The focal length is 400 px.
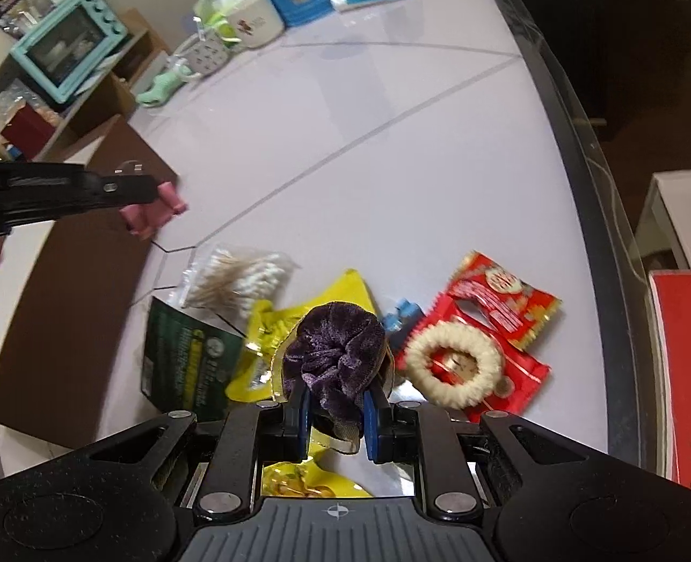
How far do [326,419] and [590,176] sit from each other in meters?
0.264

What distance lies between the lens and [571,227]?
24.4 centimetres

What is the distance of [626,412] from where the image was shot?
176 mm

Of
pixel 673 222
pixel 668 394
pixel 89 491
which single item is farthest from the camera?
pixel 673 222

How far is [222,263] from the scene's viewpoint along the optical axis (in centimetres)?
32.7

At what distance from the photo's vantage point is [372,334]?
13.0 cm

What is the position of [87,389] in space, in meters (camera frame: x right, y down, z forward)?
(-0.245, 0.102, 0.314)

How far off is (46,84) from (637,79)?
7.118 ft

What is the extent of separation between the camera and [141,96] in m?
0.683

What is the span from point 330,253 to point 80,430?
286 mm

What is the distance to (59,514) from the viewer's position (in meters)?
0.043

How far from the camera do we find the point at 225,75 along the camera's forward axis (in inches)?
23.25

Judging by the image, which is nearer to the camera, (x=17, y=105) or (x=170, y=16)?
(x=17, y=105)

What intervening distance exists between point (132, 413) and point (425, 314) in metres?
0.266

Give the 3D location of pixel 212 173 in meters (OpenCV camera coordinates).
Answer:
(-0.154, -0.125, 0.439)

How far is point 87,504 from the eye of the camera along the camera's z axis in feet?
0.155

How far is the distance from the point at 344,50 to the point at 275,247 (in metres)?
0.317

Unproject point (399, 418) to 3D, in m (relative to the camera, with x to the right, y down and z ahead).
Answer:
(0.014, 0.035, 0.097)

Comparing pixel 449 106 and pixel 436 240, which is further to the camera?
pixel 449 106

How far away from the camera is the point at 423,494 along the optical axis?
6.0cm

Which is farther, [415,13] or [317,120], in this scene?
[415,13]

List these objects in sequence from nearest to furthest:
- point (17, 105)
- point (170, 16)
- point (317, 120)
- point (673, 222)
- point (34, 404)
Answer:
point (34, 404)
point (317, 120)
point (673, 222)
point (17, 105)
point (170, 16)

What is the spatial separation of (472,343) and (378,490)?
0.331 feet
